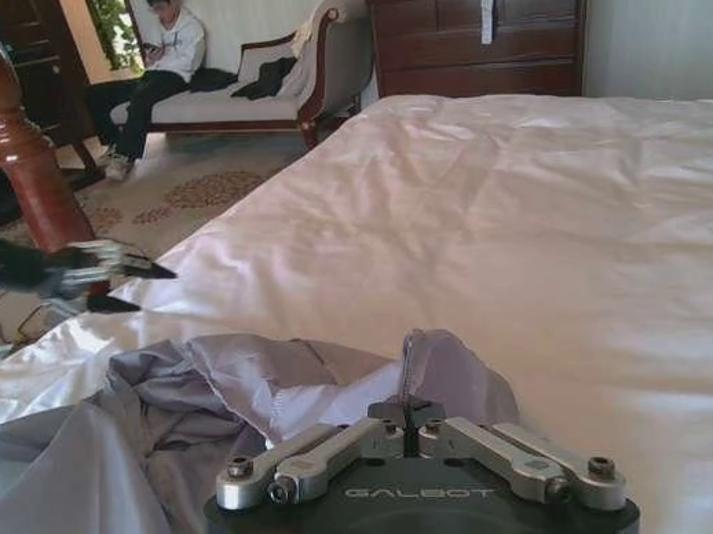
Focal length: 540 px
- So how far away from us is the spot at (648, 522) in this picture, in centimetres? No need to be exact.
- 40 centimetres
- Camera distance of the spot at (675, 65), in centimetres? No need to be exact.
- 304 centimetres
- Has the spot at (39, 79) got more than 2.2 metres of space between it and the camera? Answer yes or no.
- Yes
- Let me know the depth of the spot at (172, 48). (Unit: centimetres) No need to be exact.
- 408 centimetres
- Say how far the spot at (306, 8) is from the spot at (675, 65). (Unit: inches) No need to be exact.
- 93 inches
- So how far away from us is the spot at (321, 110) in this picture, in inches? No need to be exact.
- 129 inches
